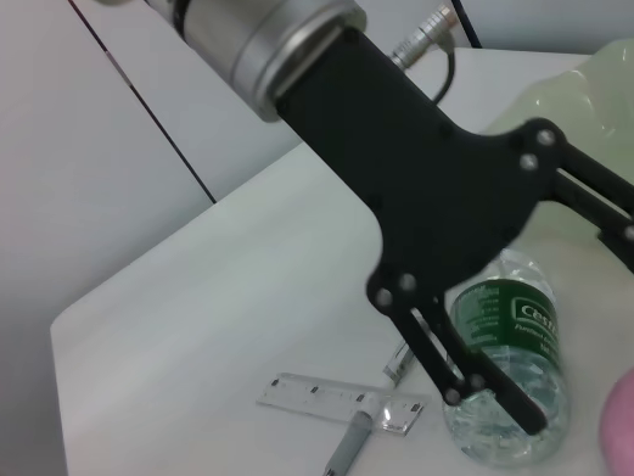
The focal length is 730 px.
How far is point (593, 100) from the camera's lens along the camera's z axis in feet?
1.83

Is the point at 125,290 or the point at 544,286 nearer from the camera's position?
the point at 544,286

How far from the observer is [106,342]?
742 millimetres

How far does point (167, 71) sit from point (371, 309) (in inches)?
17.68

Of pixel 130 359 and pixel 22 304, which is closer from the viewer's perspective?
pixel 130 359

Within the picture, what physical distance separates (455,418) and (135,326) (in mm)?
457

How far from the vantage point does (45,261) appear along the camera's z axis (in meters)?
0.87

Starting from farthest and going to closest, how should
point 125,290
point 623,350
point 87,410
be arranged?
point 125,290 → point 87,410 → point 623,350

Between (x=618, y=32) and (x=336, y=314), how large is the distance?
1.271 ft

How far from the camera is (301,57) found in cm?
25.4

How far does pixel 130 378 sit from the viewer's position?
65.5cm

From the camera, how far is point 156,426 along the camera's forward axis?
572 millimetres

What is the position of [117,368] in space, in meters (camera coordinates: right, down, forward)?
(-0.181, 0.118, 0.685)

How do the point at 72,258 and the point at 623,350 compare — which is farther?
the point at 72,258

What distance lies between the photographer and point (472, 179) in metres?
0.24

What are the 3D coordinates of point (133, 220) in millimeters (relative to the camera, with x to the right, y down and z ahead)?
(-219, -21, 897)

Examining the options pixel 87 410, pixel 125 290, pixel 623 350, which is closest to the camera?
pixel 623 350

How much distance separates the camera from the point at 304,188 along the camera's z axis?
31.58 inches

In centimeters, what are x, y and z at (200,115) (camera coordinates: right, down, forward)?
(-13.9, -14.7, 88.8)

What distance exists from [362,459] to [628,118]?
325mm

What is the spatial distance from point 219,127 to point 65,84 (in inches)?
7.00

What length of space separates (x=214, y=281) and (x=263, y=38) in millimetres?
494

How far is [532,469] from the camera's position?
362 mm
